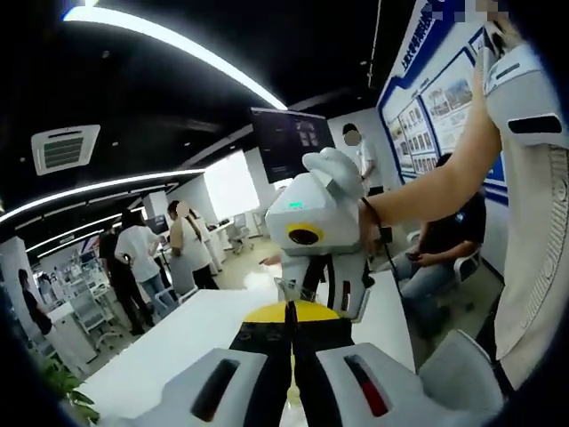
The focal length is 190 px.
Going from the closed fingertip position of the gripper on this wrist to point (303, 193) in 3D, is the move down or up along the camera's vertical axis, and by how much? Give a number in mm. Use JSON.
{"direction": "up", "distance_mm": 65}

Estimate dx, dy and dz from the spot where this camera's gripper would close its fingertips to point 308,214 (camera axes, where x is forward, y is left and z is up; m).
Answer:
(0.007, -0.017, 0.049)

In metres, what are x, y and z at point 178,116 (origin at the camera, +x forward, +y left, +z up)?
(2.355, 1.758, 1.543)

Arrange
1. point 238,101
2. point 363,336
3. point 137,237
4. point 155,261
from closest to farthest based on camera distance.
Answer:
point 363,336
point 137,237
point 155,261
point 238,101

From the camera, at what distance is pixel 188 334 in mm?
651

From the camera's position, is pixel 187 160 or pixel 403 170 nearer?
pixel 403 170

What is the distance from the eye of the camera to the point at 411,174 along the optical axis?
10.241ft

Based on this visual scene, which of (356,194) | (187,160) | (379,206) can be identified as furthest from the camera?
(187,160)

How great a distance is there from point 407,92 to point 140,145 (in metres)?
4.41

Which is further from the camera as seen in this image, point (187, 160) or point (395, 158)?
point (187, 160)

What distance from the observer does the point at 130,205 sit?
4874mm

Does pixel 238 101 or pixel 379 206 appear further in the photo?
pixel 238 101

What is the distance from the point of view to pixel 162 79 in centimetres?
135.2

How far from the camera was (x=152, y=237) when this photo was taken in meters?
2.08

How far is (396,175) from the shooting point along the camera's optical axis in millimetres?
4047

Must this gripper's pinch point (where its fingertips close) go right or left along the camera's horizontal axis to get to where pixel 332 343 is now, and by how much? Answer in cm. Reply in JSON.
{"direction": "right", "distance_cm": 2.0}

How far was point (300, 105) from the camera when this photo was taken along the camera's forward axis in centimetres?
327.6

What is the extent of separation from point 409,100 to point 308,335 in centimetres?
310.7

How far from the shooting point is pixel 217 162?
210.84 inches

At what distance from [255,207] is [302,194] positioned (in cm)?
516.6

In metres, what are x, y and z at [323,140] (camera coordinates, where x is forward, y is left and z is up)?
(1.065, -0.212, 0.436)

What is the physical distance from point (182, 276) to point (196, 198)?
452.0 centimetres

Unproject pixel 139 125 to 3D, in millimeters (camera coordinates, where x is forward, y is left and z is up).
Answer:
(1887, 2184, 1282)

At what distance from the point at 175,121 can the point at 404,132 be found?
3977 millimetres

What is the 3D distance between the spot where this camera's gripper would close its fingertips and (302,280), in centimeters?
5.2

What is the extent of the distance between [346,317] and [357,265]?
47 millimetres

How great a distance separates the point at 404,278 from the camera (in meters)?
1.12
